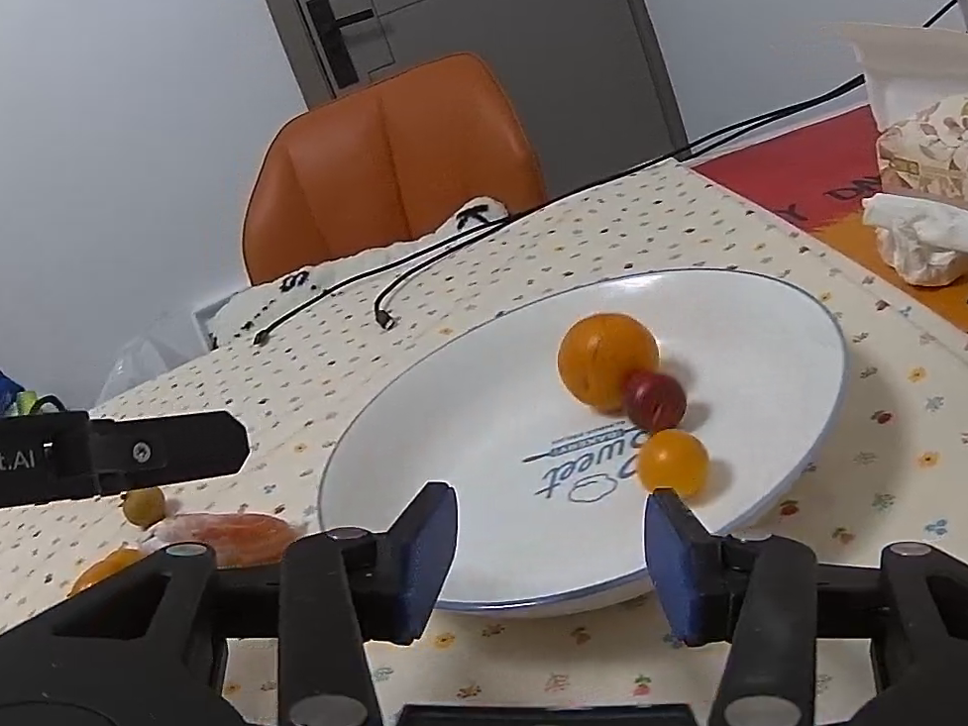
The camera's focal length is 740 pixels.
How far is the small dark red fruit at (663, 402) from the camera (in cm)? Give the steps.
Real size: about 2.6 cm
Edge pixels: (622, 402), (687, 402)
Apparent size = 687 - 622 = 65 px
Distance from the camera = focal length * real size / apparent size = 740 * 2.6 / 65 = 29.6 cm
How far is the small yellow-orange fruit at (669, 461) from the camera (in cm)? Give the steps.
Real size: about 2.5 cm
Edge pixels: (639, 454), (708, 470)
Apparent size = sqrt((708 - 639)^2 + (470 - 454)^2) = 71 px
Distance from the camera = focal length * real size / apparent size = 740 * 2.5 / 71 = 26.1 cm
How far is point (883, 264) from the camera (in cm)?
37.4
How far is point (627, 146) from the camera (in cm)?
194.6
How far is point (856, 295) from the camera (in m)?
0.34
